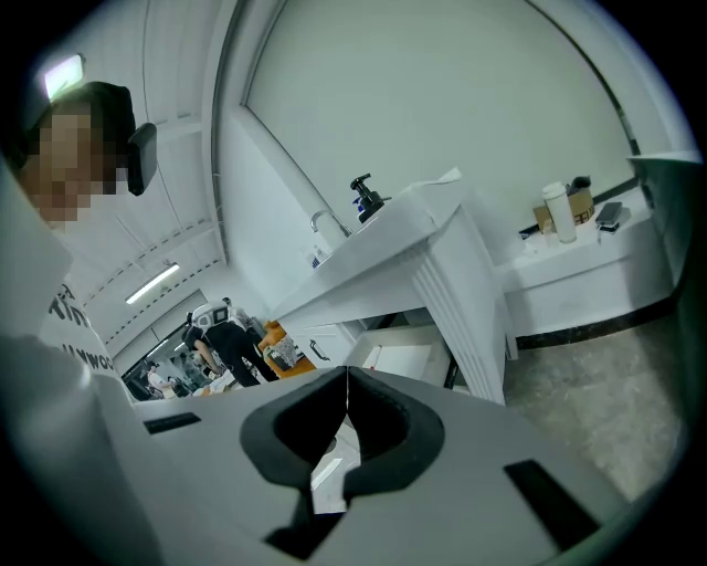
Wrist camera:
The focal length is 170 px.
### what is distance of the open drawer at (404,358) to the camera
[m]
0.357m

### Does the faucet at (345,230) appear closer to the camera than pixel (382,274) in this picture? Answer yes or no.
No

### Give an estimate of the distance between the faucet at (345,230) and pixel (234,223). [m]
2.142m

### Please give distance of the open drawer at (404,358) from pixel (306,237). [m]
1.009m

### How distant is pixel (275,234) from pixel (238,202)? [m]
0.814m

